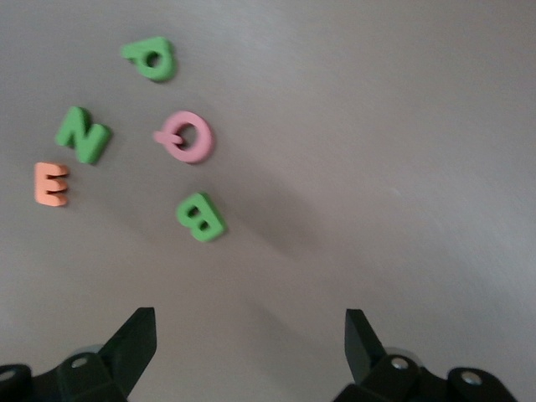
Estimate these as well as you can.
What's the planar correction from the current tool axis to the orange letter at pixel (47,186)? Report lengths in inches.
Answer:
Left: 6.1 inches / up: 2.7 inches
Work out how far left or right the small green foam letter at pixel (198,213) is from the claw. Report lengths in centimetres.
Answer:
Left: 4.1 centimetres
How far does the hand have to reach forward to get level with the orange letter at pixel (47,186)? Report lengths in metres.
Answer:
0.081 metres
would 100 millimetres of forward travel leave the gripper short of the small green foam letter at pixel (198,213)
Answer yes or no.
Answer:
No
